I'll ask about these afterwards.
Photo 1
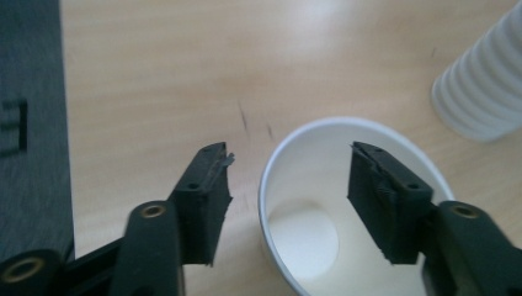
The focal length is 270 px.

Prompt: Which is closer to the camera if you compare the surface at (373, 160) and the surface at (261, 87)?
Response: surface at (373, 160)

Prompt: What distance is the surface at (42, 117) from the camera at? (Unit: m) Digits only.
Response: 0.908

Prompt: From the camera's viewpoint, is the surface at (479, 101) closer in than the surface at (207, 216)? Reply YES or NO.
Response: NO

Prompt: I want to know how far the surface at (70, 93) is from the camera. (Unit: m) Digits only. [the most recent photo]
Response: 0.243

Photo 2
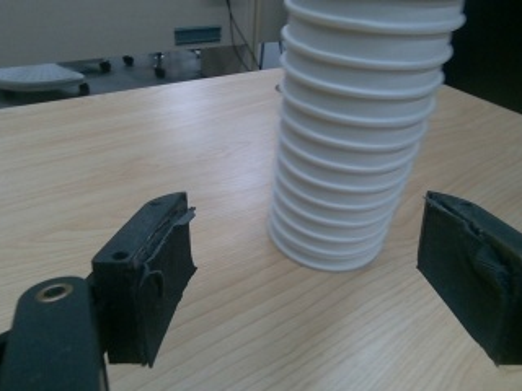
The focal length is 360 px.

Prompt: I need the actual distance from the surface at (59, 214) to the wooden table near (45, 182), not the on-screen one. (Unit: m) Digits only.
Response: 0.049

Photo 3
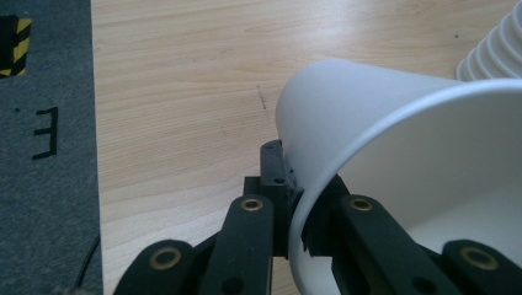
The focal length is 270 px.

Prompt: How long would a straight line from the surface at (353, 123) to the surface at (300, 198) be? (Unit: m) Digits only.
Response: 0.026

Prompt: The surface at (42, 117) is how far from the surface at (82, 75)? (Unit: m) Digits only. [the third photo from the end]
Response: 0.878

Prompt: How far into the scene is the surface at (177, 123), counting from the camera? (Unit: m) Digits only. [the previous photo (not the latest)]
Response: 0.396

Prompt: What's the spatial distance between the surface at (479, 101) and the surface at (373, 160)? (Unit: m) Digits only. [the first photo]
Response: 0.231

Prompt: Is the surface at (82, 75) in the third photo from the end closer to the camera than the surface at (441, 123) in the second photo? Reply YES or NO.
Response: YES

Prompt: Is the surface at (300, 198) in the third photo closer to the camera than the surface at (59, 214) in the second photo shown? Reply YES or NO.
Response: YES

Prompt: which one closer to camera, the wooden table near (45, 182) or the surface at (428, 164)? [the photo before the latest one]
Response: wooden table near (45, 182)

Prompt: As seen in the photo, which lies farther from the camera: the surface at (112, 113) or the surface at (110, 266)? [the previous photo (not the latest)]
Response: surface at (112, 113)

